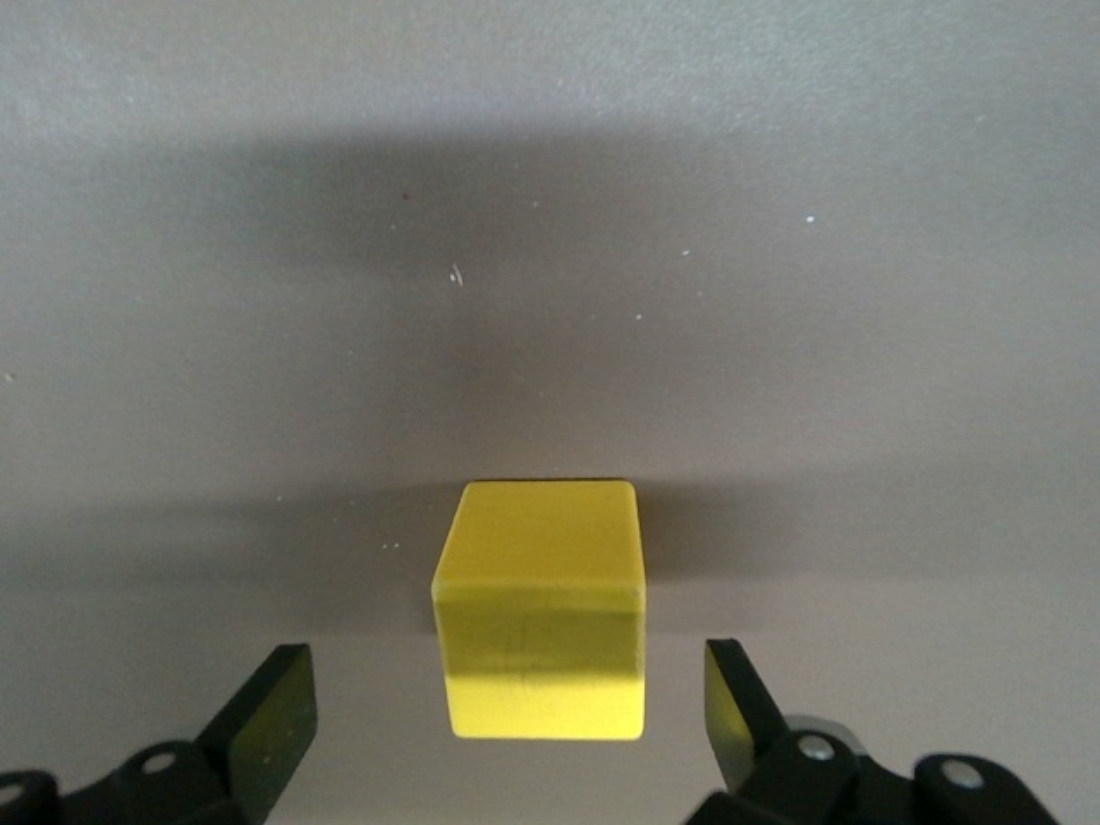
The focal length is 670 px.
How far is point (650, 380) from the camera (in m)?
0.185
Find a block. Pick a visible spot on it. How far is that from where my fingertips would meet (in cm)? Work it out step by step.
Where the fingertips would meet: pixel (510, 657), depth: about 16.4 cm
Block: pixel (542, 607), depth: about 14.9 cm
Ahead = object depth - fingertip depth = 14.9 - 16.4 = -1.5 cm
Right of the fingertips: about 0.8 cm
Down from the fingertips: about -1.7 cm
Distance = sqrt(ahead^2 + right^2 + down^2) = sqrt((-1.5)^2 + 0.8^2 + (-1.7)^2) = 2.4 cm
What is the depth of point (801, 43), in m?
0.151
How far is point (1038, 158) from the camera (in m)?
0.158
